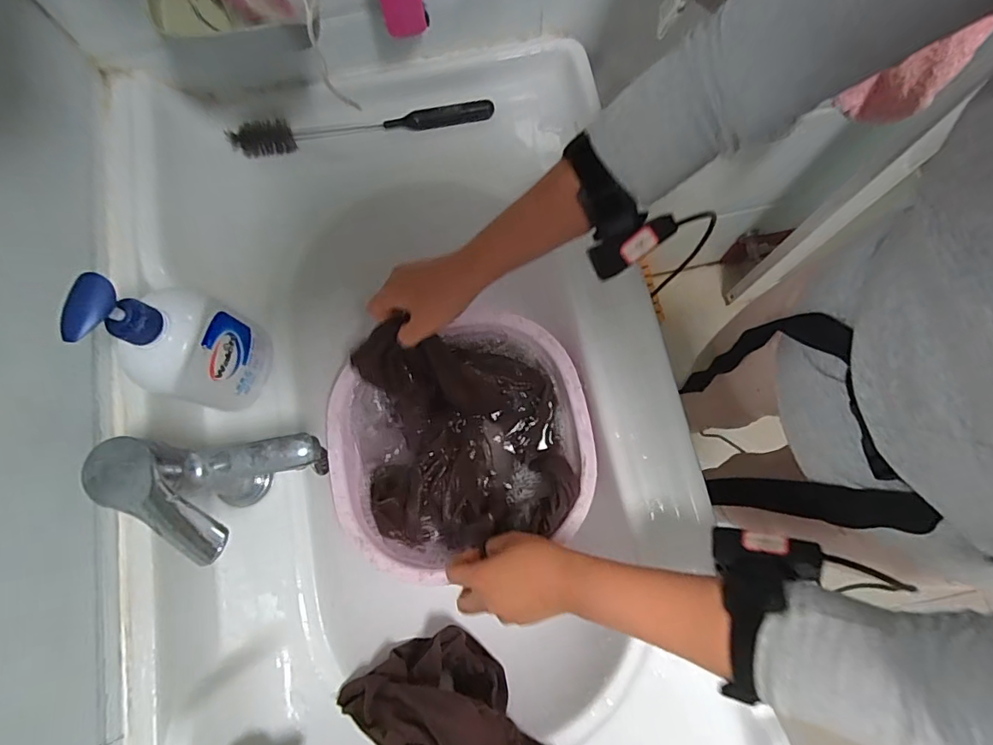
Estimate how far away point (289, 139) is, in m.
0.55
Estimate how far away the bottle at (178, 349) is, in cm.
42.6
